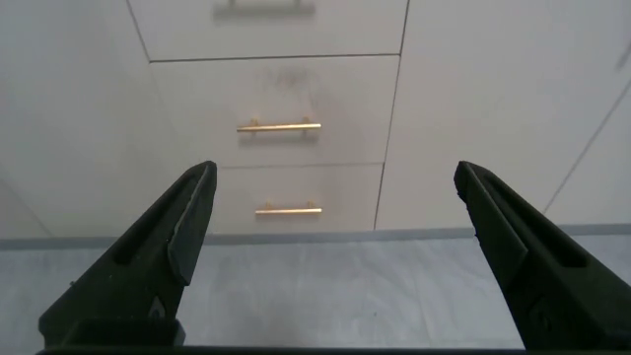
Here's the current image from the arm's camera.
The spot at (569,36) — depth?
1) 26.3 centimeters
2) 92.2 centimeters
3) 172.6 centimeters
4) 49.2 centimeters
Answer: 4) 49.2 centimeters
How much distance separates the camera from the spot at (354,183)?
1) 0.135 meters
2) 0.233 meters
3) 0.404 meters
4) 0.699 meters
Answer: 4) 0.699 meters
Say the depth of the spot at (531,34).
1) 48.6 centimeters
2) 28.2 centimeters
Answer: 1) 48.6 centimeters
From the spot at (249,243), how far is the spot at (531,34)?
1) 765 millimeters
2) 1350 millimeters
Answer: 1) 765 millimeters
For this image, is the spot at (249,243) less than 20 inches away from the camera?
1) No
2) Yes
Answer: 1) No
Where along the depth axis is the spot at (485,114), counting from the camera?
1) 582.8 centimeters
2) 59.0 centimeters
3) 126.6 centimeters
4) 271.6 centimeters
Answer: 2) 59.0 centimeters
